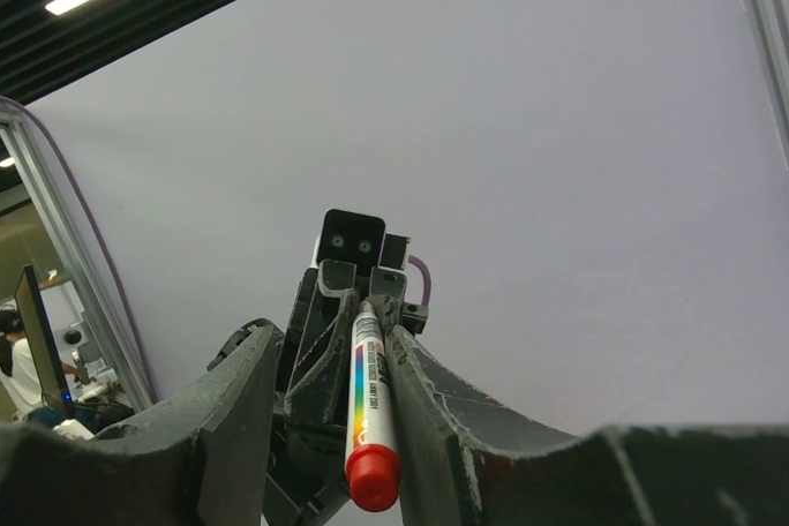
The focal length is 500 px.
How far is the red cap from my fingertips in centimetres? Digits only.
6.4

